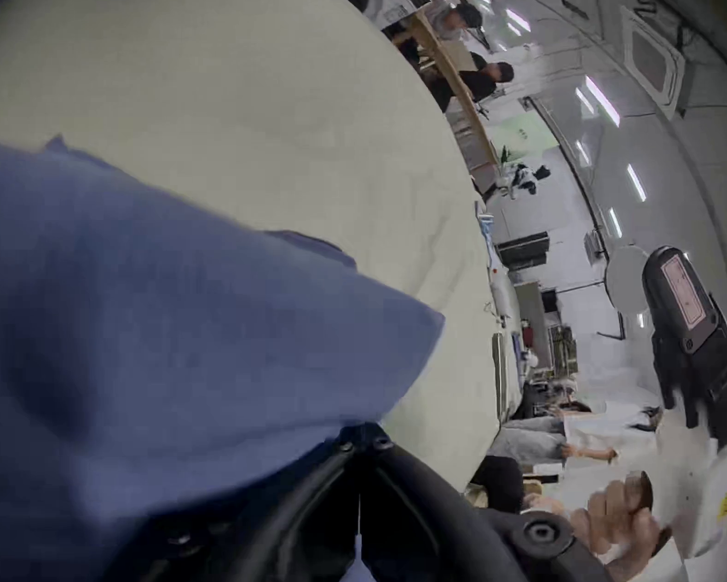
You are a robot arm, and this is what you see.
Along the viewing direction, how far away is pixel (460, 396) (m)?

0.267 m

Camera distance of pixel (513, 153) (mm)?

3849 mm

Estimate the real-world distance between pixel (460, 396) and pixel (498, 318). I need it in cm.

33.2 cm

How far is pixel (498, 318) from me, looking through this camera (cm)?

53.3 cm

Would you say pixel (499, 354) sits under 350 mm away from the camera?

no

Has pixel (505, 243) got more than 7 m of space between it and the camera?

no

